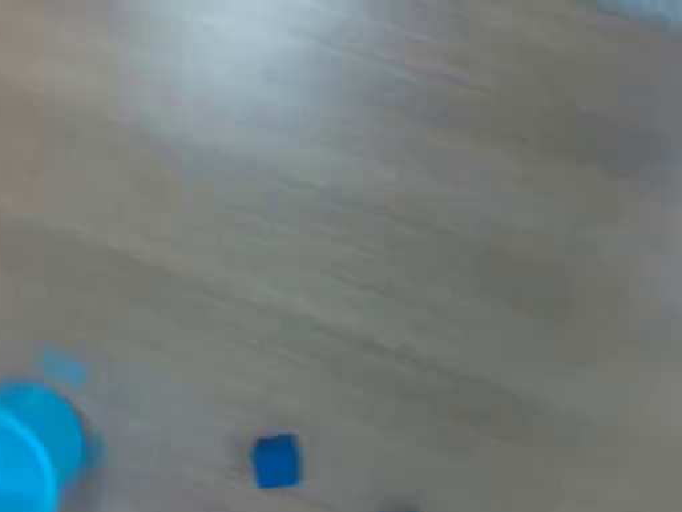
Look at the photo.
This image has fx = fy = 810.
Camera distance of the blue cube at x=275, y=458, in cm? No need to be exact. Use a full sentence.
The blue cube at x=275, y=458 lies at roughly 50 cm from the camera.

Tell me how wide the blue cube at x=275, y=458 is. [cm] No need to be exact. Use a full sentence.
A grasp on the blue cube at x=275, y=458 requires a jaw opening of about 3 cm.

